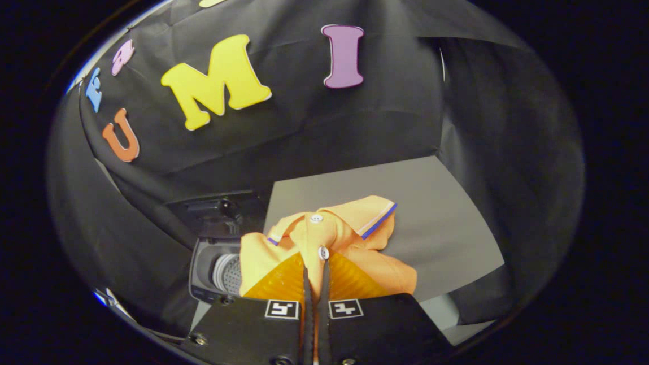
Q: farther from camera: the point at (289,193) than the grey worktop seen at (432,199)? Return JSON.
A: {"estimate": true}
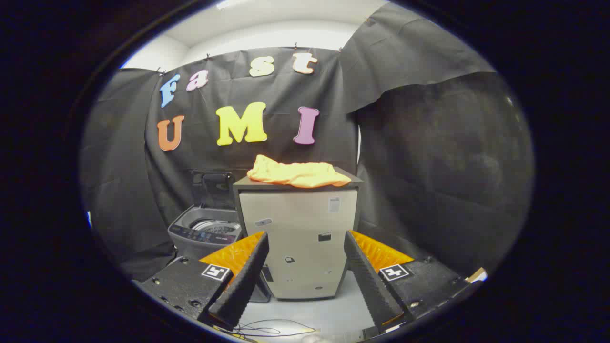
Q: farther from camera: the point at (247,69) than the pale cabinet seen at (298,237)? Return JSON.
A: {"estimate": true}
